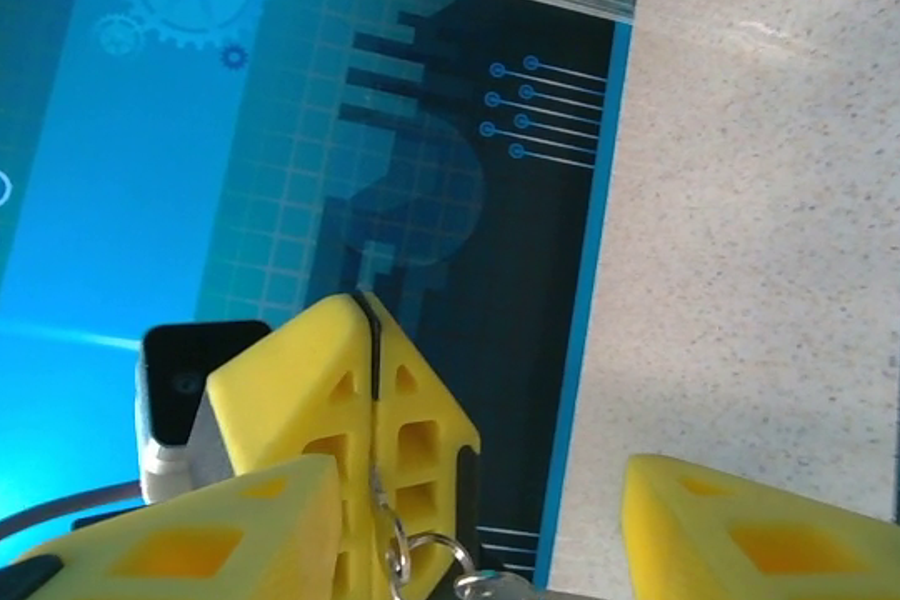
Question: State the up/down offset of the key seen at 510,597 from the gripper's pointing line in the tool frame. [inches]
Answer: down by 3.2 inches

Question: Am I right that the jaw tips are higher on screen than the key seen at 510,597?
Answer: yes

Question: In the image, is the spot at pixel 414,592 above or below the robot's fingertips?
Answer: below

